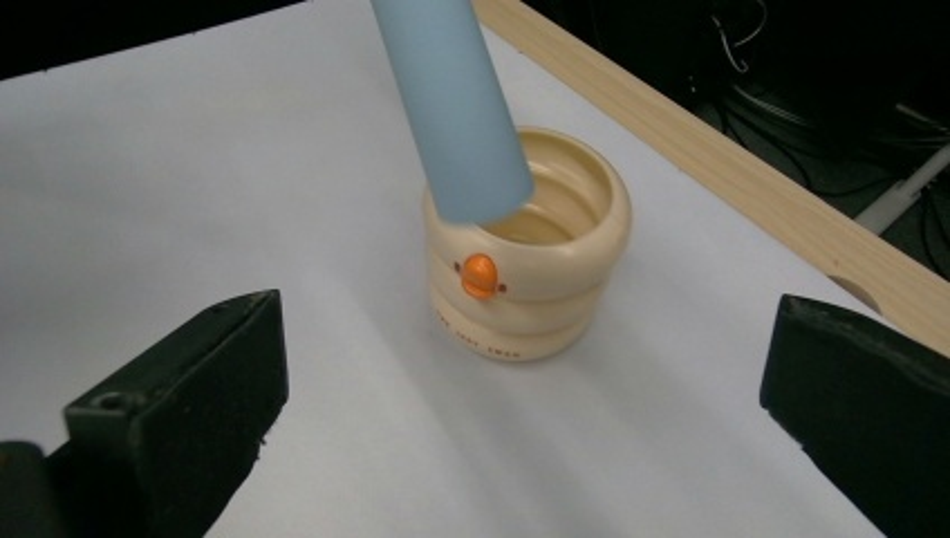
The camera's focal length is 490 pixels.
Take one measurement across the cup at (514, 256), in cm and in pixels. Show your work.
True span ≈ 12.1 cm
Edge pixels: (434, 310), (623, 184)
Apparent span = √((623 − 434)² + (310 − 184)²) = 227 px
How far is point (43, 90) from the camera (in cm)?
41.0
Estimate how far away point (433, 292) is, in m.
0.28
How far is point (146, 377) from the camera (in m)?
0.06
